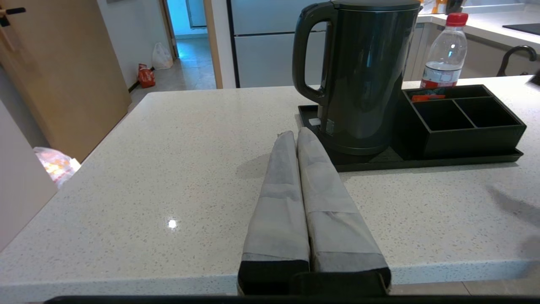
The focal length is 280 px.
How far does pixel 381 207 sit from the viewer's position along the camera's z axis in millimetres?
403

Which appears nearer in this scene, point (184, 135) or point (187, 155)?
point (187, 155)

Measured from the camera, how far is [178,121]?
648 millimetres

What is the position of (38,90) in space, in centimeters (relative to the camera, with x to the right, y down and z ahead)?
(-148.0, -42.3, 172.0)

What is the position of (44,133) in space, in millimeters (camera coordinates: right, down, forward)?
(-1504, -159, 1798)

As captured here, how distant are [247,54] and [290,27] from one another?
33.5 centimetres

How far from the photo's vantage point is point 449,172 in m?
0.464

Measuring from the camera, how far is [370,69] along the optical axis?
0.424 m

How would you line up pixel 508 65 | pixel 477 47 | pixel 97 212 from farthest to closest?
pixel 477 47, pixel 508 65, pixel 97 212

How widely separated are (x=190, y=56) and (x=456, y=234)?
5150 millimetres

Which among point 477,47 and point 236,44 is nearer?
point 477,47

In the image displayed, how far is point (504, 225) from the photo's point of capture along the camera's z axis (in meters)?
0.368

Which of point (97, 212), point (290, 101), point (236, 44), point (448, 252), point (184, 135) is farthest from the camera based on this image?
point (236, 44)

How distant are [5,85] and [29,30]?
0.381 m

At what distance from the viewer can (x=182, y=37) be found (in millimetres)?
5540

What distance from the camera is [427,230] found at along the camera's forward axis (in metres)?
0.365

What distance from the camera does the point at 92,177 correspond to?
0.481 meters

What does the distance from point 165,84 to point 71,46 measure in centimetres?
165.4

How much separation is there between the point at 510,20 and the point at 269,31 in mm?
1410

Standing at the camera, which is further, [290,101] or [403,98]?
[290,101]

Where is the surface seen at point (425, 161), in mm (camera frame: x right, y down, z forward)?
(262, 7, 466)

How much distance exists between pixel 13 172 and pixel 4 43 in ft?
2.381

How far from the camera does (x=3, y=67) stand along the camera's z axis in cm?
156.0
